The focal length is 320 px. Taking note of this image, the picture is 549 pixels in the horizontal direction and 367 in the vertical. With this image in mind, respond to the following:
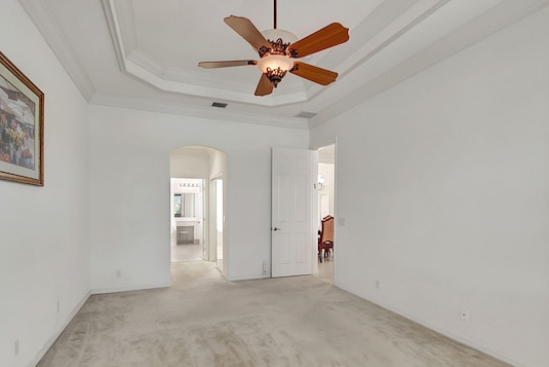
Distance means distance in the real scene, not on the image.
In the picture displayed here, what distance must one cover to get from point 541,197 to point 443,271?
1.17m

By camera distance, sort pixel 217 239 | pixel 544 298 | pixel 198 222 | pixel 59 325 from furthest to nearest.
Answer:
1. pixel 198 222
2. pixel 217 239
3. pixel 59 325
4. pixel 544 298

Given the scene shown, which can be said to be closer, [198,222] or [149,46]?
[149,46]

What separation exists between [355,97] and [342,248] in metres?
2.33

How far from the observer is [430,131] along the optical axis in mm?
3546

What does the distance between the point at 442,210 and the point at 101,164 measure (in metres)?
4.63

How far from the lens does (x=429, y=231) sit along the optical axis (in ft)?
11.4

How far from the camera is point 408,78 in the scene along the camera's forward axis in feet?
12.6

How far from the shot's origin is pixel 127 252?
4851 millimetres

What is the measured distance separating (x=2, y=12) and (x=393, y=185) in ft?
13.1

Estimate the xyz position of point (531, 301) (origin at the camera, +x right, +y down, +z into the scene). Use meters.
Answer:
(2.06, 0.95, 2.51)

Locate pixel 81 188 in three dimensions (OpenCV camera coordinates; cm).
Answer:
(-257, 7, 423)

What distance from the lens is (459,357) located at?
108 inches

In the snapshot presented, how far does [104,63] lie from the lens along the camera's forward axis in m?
3.64

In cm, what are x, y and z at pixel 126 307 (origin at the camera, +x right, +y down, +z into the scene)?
(-190, 160, 404)

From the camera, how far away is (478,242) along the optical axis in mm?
2948

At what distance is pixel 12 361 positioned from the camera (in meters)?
2.17

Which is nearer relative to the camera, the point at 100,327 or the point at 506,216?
the point at 506,216

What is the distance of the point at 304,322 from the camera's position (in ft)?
11.8

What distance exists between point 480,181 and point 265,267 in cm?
378

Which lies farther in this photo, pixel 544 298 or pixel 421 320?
pixel 421 320

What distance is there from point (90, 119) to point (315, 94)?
3.32m

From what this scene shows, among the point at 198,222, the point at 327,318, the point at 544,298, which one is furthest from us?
the point at 198,222
